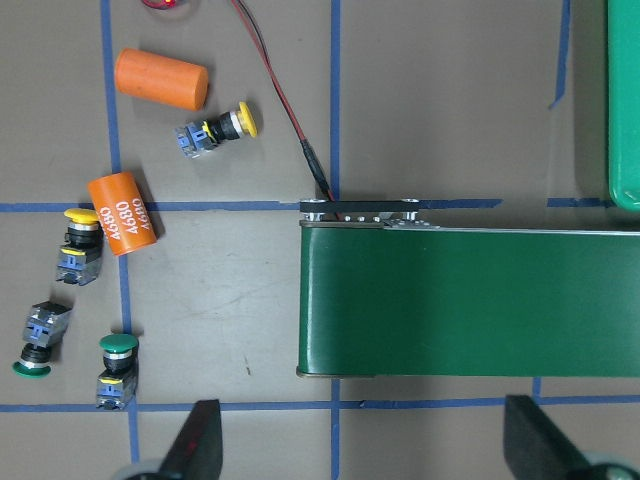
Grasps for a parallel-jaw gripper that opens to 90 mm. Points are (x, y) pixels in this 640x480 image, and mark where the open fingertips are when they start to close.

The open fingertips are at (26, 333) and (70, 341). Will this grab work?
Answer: Yes

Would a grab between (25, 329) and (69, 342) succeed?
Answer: Yes

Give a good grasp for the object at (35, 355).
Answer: [[22, 320], [74, 341]]

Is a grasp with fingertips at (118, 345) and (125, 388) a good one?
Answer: No

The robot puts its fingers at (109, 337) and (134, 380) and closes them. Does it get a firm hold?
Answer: No

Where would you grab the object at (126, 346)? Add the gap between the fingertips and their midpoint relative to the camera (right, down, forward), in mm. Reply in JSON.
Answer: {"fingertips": [[99, 365], [144, 368]], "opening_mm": 52, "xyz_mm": [-232, 145, 535]}

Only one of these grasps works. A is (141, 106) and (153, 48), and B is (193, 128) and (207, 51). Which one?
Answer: A

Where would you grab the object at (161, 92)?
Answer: [[160, 114], [172, 50]]

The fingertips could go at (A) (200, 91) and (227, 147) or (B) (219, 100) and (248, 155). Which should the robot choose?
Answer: B

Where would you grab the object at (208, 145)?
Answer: [[209, 165], [220, 102]]

